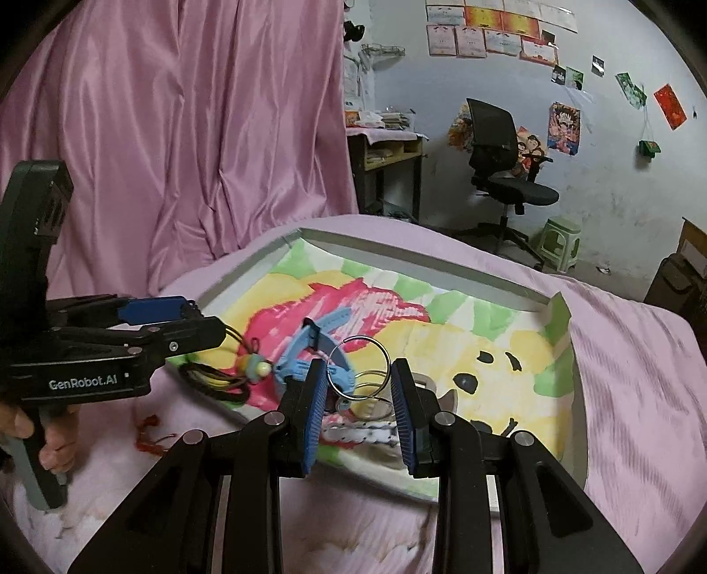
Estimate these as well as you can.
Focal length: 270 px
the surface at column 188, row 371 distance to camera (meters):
0.156
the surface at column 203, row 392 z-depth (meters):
0.147
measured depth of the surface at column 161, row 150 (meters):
0.389
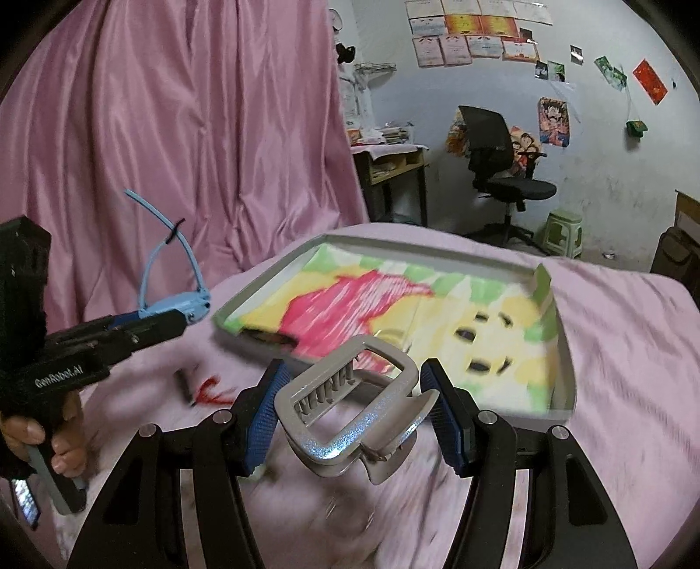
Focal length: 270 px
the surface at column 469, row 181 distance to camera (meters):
1.713
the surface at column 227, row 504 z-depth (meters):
0.042
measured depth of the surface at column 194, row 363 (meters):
0.242
